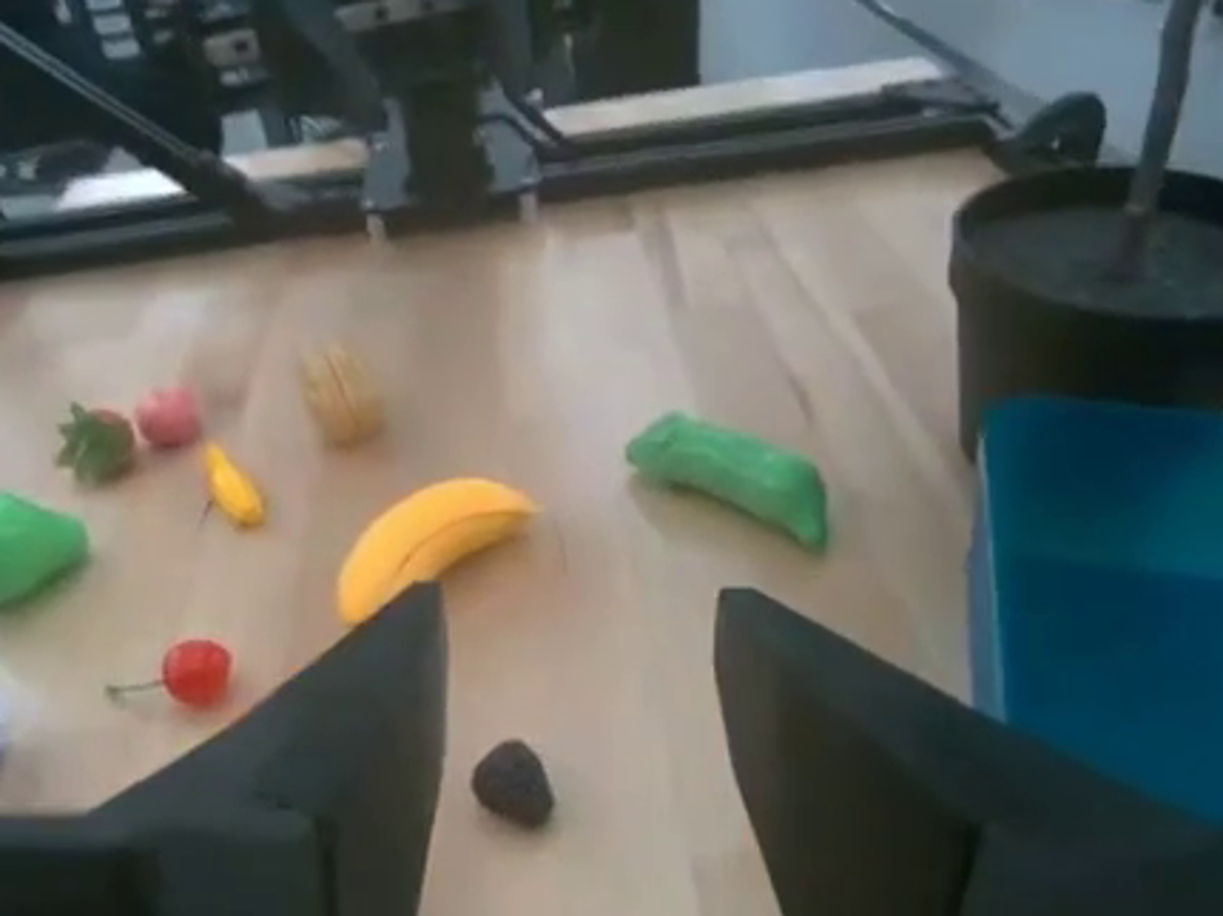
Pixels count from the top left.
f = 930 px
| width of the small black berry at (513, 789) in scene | 3 cm |
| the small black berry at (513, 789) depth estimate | 29 cm |
